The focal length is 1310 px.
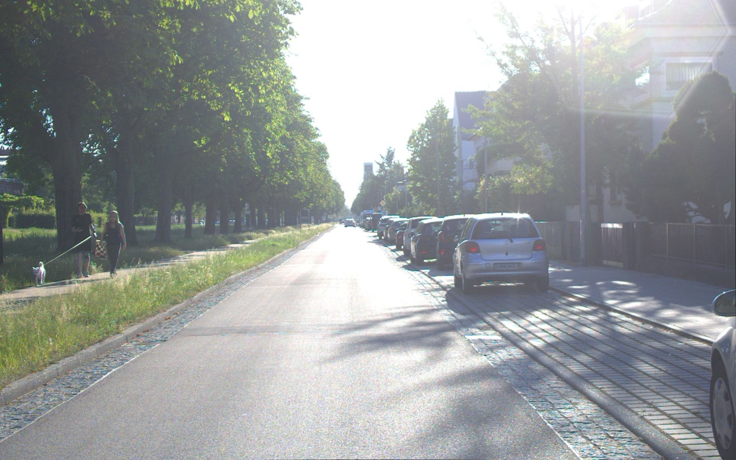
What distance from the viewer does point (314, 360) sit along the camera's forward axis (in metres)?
13.7

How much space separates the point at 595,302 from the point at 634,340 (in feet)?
21.1

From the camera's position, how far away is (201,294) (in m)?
24.8

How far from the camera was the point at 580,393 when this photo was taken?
1130 centimetres

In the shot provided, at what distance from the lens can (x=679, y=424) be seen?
30.3ft

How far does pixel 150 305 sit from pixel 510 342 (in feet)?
21.4

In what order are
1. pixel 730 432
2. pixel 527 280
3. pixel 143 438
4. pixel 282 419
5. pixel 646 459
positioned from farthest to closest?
pixel 527 280
pixel 282 419
pixel 143 438
pixel 646 459
pixel 730 432

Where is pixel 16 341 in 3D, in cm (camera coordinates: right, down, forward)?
(-357, 118, 1344)

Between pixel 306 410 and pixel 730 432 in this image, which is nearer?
pixel 730 432

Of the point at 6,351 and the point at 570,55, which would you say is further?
the point at 570,55

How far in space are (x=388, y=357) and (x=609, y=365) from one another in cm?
241

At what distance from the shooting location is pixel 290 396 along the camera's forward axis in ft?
35.6

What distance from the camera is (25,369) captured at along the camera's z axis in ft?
40.0

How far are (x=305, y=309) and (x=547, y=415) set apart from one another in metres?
12.0

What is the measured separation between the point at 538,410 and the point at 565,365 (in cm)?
302

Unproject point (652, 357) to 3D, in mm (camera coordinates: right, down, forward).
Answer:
(2989, 1363, 13684)

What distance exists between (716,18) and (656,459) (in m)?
34.5

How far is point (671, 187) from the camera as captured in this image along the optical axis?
27.6m

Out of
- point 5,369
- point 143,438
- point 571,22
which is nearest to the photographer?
point 143,438

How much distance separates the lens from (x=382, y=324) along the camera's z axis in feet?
62.1

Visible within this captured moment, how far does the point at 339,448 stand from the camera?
8.41m

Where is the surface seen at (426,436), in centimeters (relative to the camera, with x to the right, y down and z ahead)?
(41, 142, 889)

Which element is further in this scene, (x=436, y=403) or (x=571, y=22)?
(x=571, y=22)
